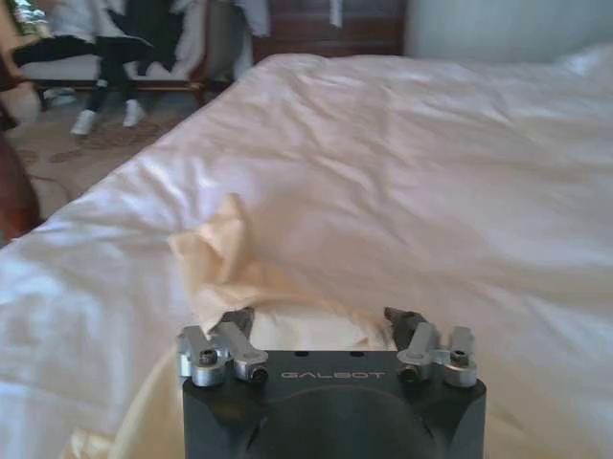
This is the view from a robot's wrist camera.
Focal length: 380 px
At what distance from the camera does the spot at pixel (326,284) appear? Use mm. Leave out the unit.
427
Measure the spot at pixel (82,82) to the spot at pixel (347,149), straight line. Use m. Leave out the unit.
3.164
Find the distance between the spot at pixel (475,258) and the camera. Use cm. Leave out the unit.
45.8
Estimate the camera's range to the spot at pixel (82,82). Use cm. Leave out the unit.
302.8
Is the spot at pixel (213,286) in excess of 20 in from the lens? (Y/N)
N
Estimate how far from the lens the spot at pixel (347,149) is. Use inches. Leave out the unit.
27.9
